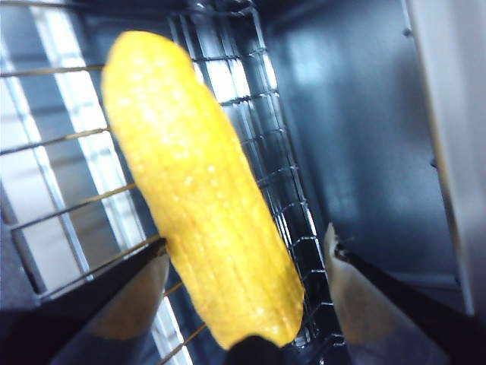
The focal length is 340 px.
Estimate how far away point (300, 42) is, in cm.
22.7
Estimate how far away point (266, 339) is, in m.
0.102
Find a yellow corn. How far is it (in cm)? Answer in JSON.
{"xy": [179, 142], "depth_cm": 11.9}
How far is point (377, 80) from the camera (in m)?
0.210
